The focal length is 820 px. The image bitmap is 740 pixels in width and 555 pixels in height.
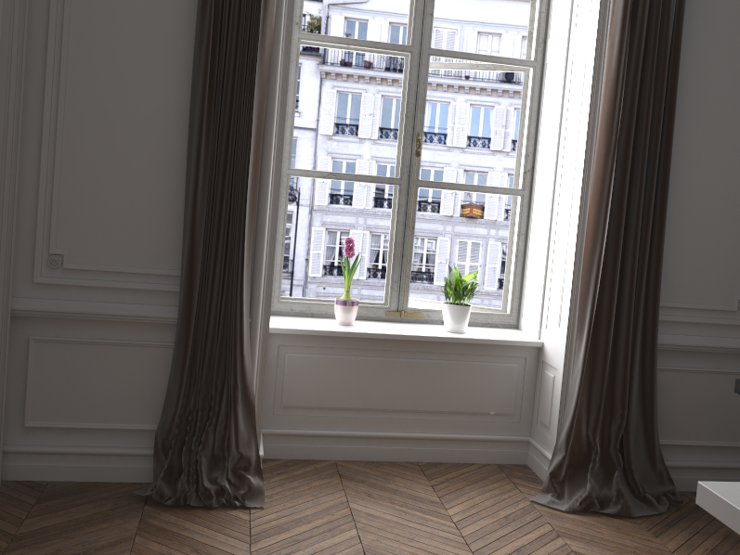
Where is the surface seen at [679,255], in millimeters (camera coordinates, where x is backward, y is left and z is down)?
(-4155, -1587, -112)

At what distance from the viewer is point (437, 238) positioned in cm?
756

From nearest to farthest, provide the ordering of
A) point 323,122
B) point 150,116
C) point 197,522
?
point 197,522 → point 150,116 → point 323,122

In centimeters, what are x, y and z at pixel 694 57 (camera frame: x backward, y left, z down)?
(-404, -164, -111)

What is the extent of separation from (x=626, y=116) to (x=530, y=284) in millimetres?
1143

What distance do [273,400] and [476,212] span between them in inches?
148

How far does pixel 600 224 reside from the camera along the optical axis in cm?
393

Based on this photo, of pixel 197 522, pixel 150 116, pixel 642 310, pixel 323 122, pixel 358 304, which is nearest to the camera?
pixel 197 522

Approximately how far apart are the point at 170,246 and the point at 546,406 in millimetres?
2083

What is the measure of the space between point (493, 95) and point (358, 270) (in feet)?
6.64

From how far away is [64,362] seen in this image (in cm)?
375

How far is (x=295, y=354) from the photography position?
4.27m

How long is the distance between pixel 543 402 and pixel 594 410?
393mm

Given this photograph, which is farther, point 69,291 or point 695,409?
point 695,409

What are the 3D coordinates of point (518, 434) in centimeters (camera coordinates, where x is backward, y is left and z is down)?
(-451, -82, 86)

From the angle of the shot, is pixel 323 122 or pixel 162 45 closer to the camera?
pixel 162 45

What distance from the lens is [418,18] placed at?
4463mm

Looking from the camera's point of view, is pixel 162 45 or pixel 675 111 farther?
pixel 675 111

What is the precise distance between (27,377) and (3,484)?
473mm

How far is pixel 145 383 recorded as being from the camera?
382 cm

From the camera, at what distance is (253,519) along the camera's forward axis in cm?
353

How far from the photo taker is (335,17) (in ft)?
23.7

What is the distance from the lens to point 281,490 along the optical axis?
388 cm
